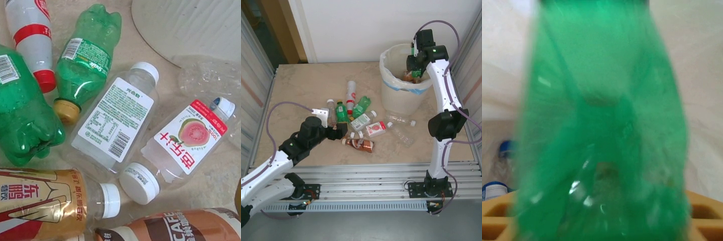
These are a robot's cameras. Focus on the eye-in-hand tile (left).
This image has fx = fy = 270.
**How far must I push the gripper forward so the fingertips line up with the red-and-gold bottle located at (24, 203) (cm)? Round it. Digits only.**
7

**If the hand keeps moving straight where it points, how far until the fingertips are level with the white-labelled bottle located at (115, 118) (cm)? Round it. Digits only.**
17

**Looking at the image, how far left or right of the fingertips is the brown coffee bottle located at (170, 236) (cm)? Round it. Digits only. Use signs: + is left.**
-6

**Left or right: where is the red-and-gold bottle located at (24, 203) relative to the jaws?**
left

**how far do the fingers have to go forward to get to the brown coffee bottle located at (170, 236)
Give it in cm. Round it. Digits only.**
8

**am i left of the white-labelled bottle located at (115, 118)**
yes

